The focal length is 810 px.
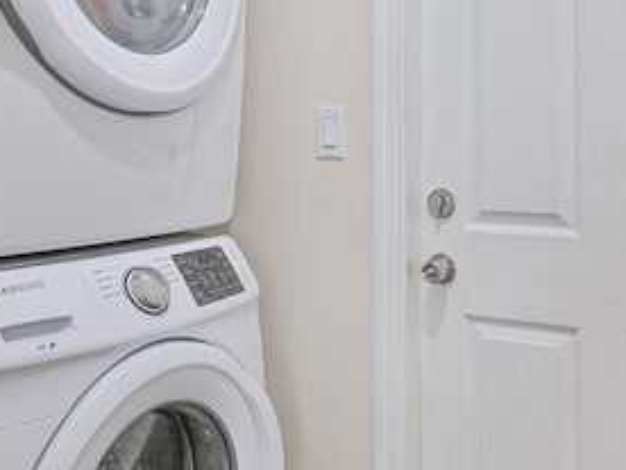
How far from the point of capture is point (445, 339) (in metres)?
1.57

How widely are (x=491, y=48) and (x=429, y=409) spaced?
70cm

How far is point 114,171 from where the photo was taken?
1.25 m

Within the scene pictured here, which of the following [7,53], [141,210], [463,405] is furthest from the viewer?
[463,405]

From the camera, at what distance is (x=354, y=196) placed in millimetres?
1604

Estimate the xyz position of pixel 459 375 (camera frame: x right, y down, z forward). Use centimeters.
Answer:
(28, 26, 156)

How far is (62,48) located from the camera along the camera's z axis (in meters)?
1.10

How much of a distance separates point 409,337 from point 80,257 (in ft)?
2.15

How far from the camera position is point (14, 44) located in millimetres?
1093

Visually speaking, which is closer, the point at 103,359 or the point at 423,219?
the point at 103,359

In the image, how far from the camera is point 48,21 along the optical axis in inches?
42.4

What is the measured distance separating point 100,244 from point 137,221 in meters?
0.07

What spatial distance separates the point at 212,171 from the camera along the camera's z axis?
4.75 feet

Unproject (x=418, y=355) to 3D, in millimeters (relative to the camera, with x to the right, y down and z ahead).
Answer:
(207, 231, 1596)

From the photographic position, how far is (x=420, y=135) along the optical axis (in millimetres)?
1542

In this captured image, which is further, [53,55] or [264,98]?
[264,98]

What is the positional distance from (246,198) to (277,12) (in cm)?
40

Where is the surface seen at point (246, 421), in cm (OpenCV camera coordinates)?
(-11, 30, 138)

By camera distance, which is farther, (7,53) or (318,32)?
(318,32)

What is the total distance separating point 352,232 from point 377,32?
15.6 inches

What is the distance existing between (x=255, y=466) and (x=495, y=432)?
0.46m

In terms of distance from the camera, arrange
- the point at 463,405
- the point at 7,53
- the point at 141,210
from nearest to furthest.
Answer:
the point at 7,53
the point at 141,210
the point at 463,405

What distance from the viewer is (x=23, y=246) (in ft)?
3.79
